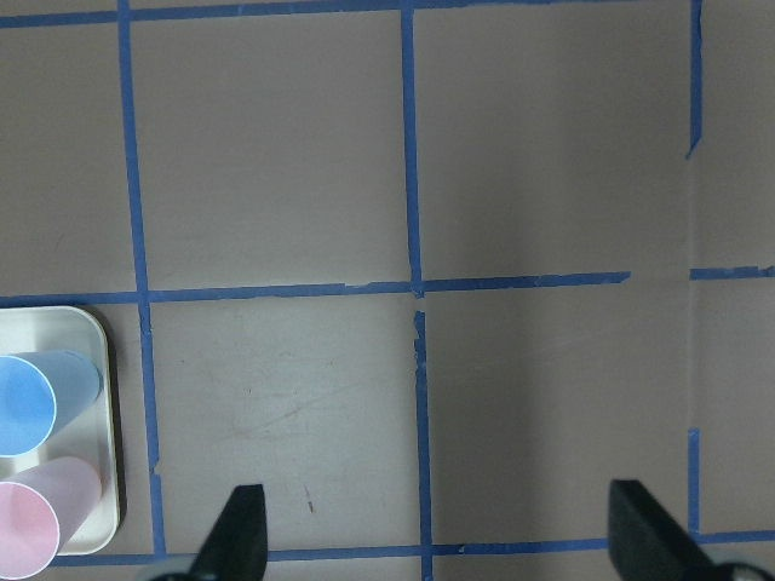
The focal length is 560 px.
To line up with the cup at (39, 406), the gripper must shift left.
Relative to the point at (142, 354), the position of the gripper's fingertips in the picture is lower.
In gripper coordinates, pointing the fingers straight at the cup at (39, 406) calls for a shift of 31.5 centimetres left and 7.5 centimetres down.
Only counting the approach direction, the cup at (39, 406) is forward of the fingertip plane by 31.0 centimetres.
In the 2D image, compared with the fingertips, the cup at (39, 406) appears higher.
